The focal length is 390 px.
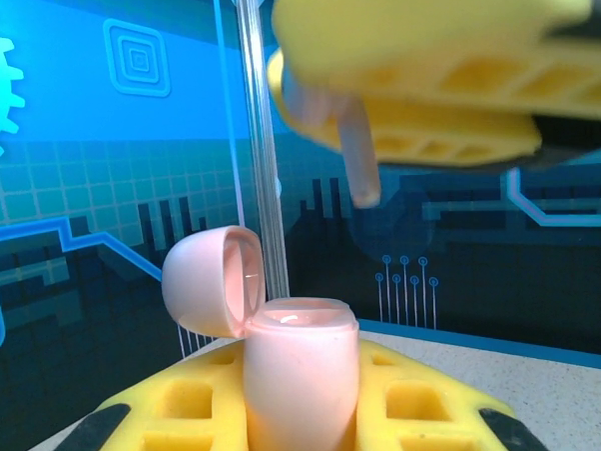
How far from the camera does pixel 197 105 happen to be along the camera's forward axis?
2.456ft

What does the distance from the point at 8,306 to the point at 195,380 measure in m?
0.559

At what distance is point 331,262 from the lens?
2.822 ft

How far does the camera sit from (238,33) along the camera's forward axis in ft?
2.739

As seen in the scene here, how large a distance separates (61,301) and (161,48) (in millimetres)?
453

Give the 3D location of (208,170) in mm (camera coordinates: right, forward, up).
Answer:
(-184, 774, 110)

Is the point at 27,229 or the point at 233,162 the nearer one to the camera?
the point at 27,229

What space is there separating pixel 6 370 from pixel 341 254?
59.6 centimetres

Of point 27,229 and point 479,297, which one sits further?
point 479,297

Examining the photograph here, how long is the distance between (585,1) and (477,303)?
74.1cm

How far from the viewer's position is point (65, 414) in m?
0.548

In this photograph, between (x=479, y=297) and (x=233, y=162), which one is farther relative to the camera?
(x=233, y=162)

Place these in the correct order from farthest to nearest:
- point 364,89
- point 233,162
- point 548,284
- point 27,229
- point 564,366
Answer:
point 233,162 → point 548,284 → point 564,366 → point 27,229 → point 364,89

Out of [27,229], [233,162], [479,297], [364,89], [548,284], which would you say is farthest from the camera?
[233,162]

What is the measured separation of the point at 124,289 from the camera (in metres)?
0.626

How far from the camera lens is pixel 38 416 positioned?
519 millimetres

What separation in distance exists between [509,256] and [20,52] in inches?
31.32

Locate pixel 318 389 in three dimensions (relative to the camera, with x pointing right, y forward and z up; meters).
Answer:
(0.003, 0.059, -0.025)

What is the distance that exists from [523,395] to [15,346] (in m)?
0.673

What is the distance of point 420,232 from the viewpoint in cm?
73.8

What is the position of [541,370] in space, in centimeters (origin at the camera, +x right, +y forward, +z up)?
(35.5, 57.2, -21.3)

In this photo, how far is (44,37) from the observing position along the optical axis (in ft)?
1.730

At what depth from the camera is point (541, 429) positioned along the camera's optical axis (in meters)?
0.456
